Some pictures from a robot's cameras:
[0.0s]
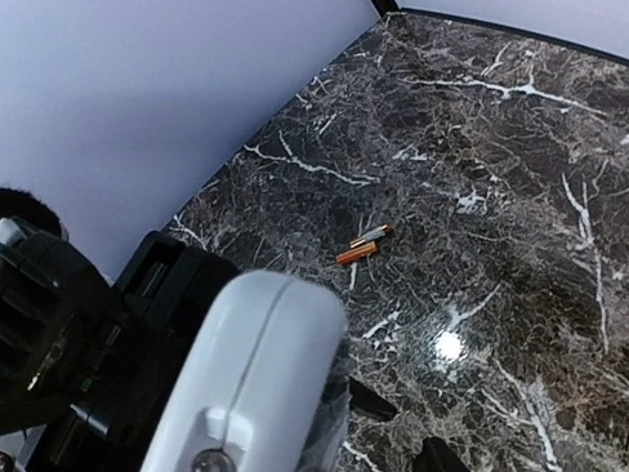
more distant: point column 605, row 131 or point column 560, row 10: point column 560, row 10
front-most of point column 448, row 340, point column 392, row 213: point column 448, row 340
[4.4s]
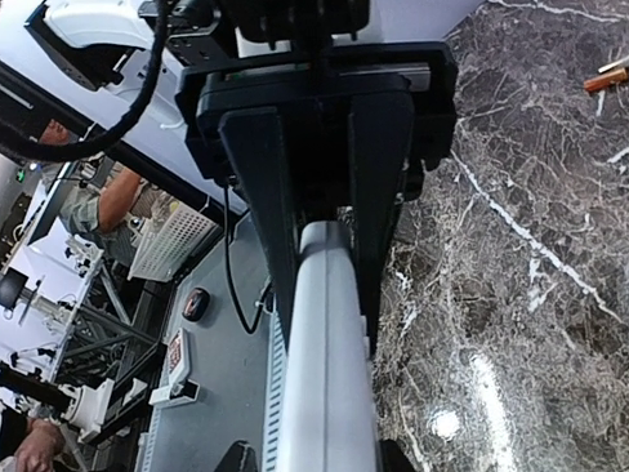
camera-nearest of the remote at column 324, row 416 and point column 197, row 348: remote at column 324, row 416
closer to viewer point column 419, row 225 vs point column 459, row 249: point column 459, row 249
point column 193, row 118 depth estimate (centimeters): 16
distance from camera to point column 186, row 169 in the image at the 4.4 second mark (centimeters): 85
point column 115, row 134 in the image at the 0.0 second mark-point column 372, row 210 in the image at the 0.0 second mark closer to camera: point column 372, row 210 in the image at the 0.0 second mark
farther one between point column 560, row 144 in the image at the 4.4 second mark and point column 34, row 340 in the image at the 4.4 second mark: point column 34, row 340 in the image at the 4.4 second mark
